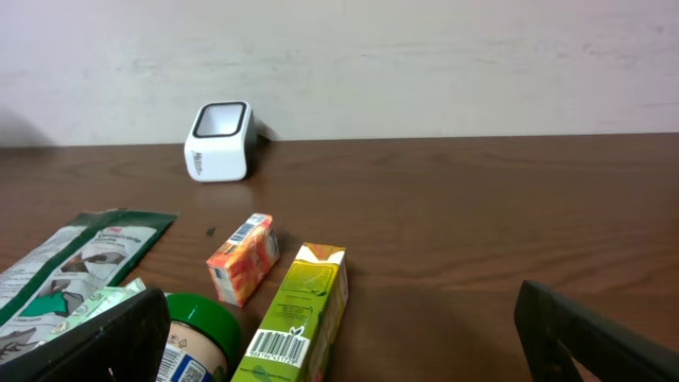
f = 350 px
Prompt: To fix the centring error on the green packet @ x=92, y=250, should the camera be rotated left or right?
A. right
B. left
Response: B

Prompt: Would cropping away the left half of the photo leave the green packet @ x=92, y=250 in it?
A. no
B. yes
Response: A

